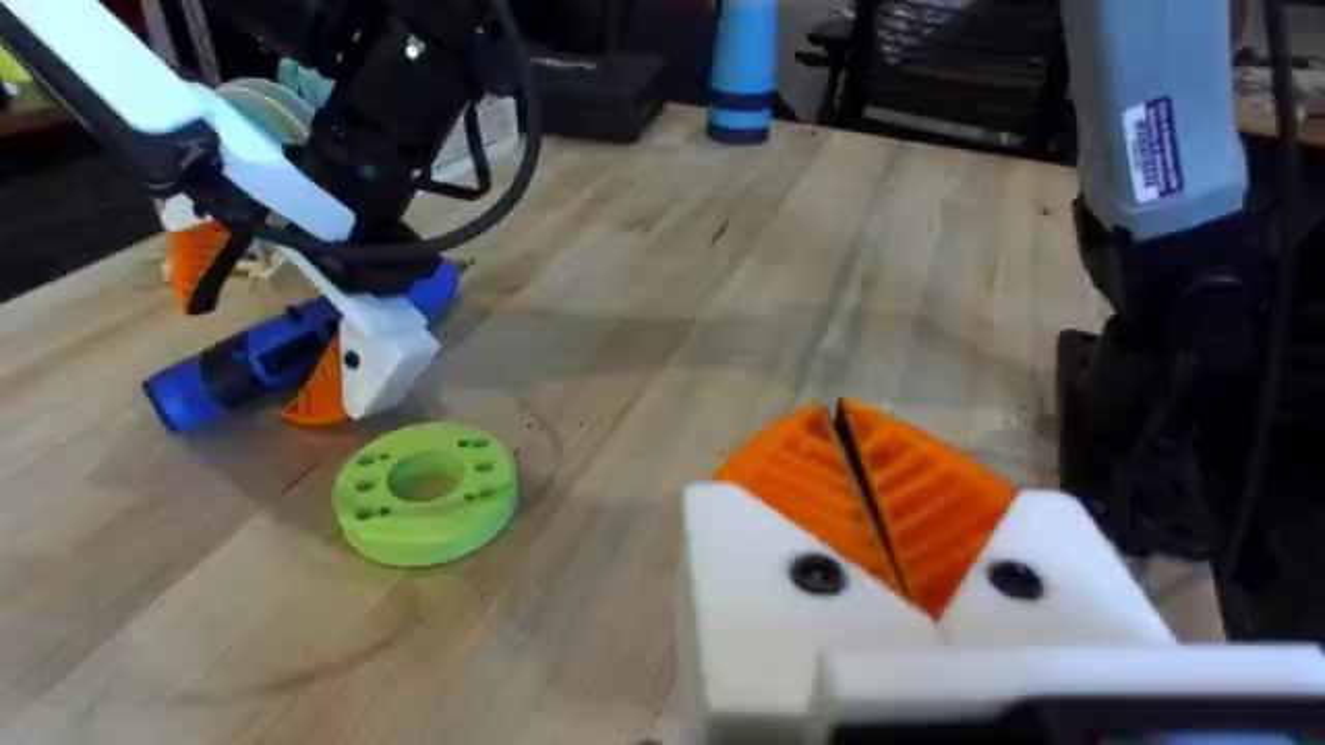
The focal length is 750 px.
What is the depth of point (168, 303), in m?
0.551
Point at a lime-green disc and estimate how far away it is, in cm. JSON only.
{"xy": [425, 485], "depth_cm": 40.0}
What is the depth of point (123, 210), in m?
2.637
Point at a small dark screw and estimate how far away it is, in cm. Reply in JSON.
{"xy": [816, 570], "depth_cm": 11.7}
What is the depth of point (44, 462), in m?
0.413
